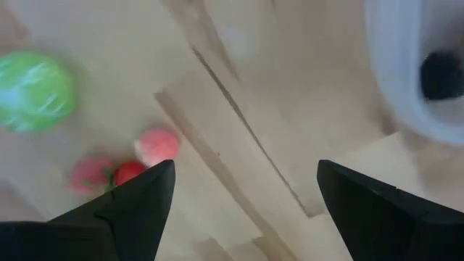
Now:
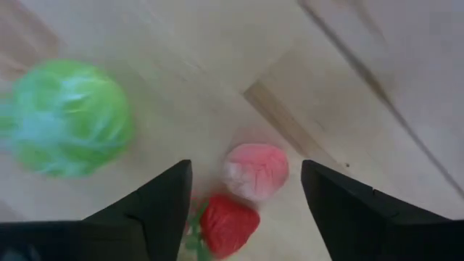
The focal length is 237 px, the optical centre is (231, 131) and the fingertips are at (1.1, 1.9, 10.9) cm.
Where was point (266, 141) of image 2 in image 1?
[165, 128]
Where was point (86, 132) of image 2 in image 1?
[38, 104]
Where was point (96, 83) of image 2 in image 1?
[49, 74]
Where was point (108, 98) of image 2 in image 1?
[56, 84]
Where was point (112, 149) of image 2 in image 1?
[56, 117]
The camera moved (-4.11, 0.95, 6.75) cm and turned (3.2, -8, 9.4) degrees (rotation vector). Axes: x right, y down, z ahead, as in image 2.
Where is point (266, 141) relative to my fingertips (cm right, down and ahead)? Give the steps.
Match in image 1: (165, 128)
Lens distortion: small
With the camera's turn undone = (165, 128) rotated by (-3.2, 8, -9.4) degrees = (201, 149)
Disparity in x = 201 - 266 = -65 px
Pixels from centre = 201 - 231 = -30 px
Depth = (focal length · move right - pixels from centre · move ahead) / disparity = (237 · (-4.11) - (-30) · 6.75) / (-65) = (-974.07 - (-202.5)) / (-65) = -771.57 / (-65) = 11.9 cm
Right of the camera = (x - centre x) · depth / focal length = (266 - 231) · 11.9 / 237 = 1.8 cm
Down from the camera = (y - centre y) · depth / focal length = (141 - 131) · 11.9 / 237 = 0.5 cm
Offset = (right, down, depth) - fingertips = (1.8, 0.5, 11.9) - (1.1, 1.9, 10.9) = (0.7, -1.4, 1.0) cm
Between the fingers? maybe
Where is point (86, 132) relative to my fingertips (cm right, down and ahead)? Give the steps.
Match in image 1: (38, 104)
Lens distortion: small, but there's too little parallax to triangulate reliably
Depth ≈ 9.1 cm
Right of the camera = (x - centre x) · depth / focal length = (86 - 231) · 9.1 / 237 = -5.6 cm
Down from the camera = (y - centre y) · depth / focal length = (132 - 131) · 9.1 / 237 = 0.0 cm
Offset = (right, down, depth) - fingertips = (-5.6, 0.0, 9.1) - (1.1, 1.9, 10.9) = (-6.7, -1.9, -1.8) cm
Between the fingers? no
